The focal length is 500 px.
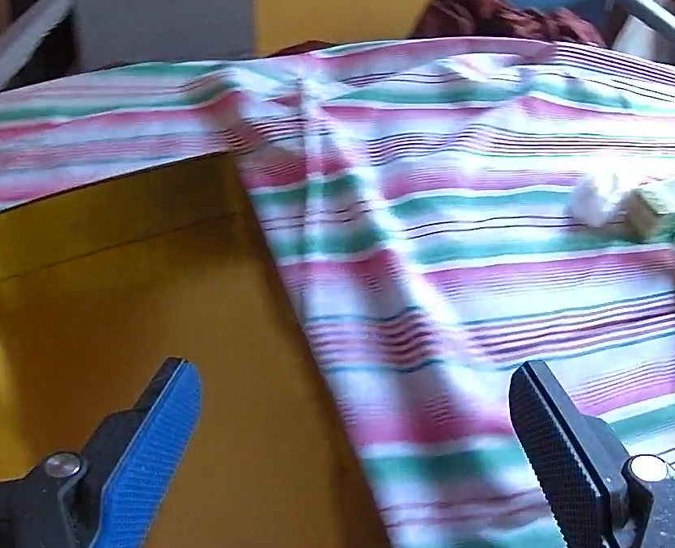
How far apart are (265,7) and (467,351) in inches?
31.89

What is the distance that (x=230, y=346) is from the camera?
10.14 inches

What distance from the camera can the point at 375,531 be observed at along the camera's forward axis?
0.644 ft

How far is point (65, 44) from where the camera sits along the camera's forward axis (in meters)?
0.825

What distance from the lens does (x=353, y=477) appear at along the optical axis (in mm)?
212

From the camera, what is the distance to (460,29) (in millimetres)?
594

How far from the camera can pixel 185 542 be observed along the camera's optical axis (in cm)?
19.1

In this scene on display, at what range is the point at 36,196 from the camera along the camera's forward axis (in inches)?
13.36

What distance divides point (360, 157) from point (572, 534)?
0.329m

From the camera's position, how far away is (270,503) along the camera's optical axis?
8.05 inches

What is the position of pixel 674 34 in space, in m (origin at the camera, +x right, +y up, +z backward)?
(0.623, 0.428, -0.680)

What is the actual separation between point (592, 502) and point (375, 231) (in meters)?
0.230

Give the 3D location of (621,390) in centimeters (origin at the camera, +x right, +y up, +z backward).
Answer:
(15.3, -6.7, -23.4)

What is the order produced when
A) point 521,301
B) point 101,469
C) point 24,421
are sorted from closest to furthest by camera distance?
point 101,469
point 24,421
point 521,301

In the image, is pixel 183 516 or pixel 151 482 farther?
pixel 183 516

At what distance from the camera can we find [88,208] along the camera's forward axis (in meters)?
0.274

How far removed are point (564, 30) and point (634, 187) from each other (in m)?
0.395

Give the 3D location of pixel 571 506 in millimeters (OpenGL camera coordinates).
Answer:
(42, -44, -77)

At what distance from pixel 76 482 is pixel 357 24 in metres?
0.940

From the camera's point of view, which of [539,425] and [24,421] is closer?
[539,425]

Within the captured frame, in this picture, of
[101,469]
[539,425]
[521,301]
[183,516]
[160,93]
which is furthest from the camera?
[160,93]

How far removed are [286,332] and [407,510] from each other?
111 mm

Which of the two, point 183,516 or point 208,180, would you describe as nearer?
point 183,516
